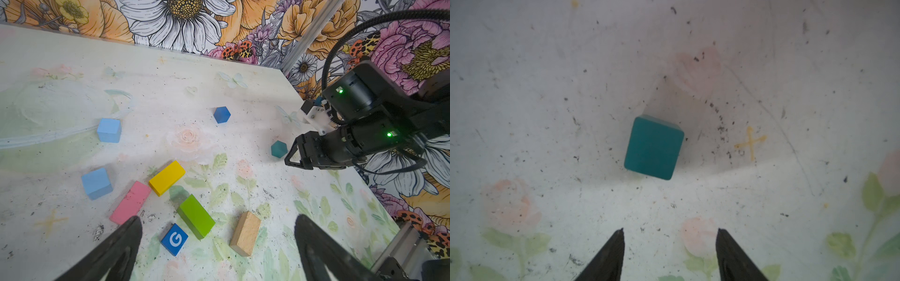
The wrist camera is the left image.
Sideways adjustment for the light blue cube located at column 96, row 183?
Left 17.6cm
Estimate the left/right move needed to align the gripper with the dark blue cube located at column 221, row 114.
Right 1.1cm
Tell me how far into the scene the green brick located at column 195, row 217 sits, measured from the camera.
25.8cm
